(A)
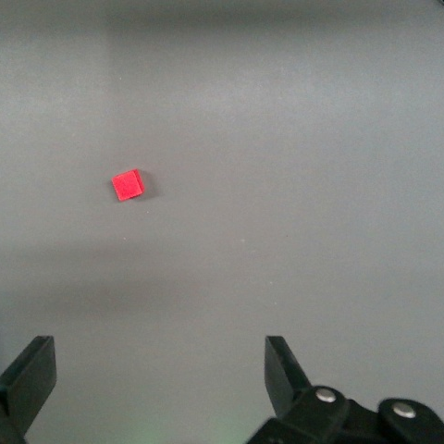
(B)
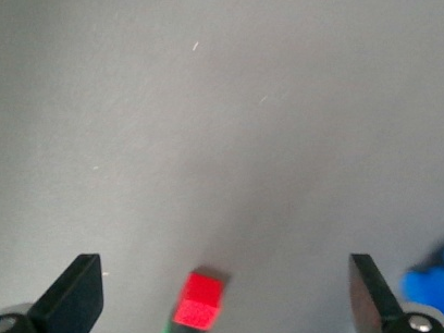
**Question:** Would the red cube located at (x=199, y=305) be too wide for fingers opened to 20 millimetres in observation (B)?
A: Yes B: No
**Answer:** A

